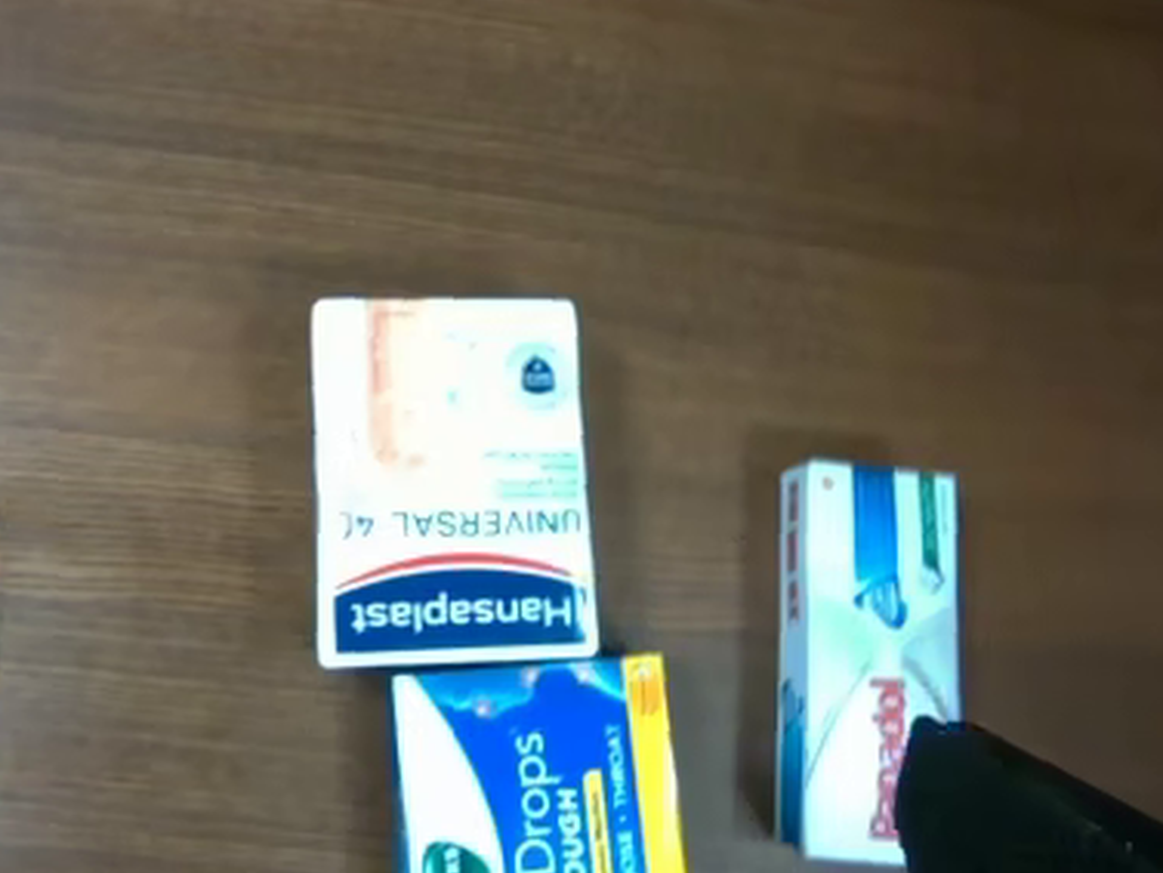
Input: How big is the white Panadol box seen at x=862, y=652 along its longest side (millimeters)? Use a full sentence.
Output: The object referred to as the white Panadol box seen at x=862, y=652 is roughly 121 millimeters long.
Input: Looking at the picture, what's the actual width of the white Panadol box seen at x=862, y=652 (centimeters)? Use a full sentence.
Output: The white Panadol box seen at x=862, y=652 has a width of 5.6 centimeters.
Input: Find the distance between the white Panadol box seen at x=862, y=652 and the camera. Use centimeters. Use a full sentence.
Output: In this image, the depth of the white Panadol box seen at x=862, y=652 is roughly 31.0 centimeters.
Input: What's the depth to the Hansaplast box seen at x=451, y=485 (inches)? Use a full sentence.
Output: The estimated depth of the Hansaplast box seen at x=451, y=485 from the camera is 11.5 inches.
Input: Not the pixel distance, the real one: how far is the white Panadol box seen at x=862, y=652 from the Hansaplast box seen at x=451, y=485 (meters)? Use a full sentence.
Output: From the white Panadol box seen at x=862, y=652 to the Hansaplast box seen at x=451, y=485 it is 0.139 meters.
